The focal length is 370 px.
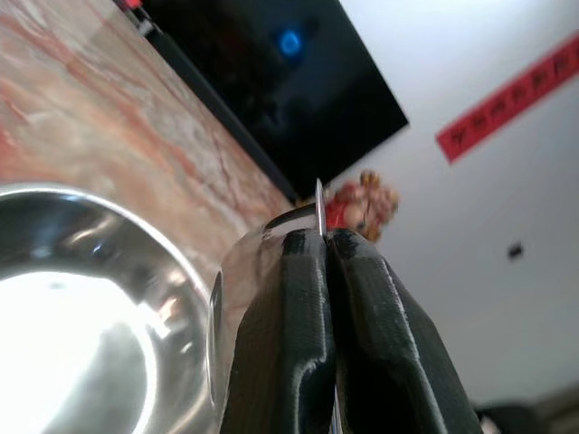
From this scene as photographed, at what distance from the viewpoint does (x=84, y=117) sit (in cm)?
35.2

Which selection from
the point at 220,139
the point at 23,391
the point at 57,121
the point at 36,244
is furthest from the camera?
the point at 220,139

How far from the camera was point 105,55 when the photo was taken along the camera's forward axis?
497mm

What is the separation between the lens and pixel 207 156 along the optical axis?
0.591 meters

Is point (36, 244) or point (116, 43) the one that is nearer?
point (36, 244)

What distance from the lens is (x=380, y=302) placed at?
64mm

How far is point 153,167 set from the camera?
40.8 cm

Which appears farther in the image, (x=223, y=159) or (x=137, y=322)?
(x=223, y=159)

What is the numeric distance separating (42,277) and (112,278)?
0.036m

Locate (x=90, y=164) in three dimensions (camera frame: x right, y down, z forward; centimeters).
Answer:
(-17.5, -4.6, 31.2)

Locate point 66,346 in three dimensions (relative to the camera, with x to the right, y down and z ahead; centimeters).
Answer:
(-11.2, 6.4, 17.9)

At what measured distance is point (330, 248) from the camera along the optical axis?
87 mm

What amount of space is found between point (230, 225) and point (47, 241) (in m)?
0.314

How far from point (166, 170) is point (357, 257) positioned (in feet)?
1.303

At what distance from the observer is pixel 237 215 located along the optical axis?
1.778 feet

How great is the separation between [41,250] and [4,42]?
0.839 ft

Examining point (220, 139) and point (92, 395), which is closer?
point (92, 395)

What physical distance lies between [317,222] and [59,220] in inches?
5.66

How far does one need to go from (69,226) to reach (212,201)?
30.5 centimetres

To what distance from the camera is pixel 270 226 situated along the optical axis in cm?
15.6

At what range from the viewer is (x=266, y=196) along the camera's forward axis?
76.1 centimetres

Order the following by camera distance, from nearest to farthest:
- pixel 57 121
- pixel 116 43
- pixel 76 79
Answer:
pixel 57 121, pixel 76 79, pixel 116 43

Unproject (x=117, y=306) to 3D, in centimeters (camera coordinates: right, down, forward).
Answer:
(-10.0, 5.1, 20.7)
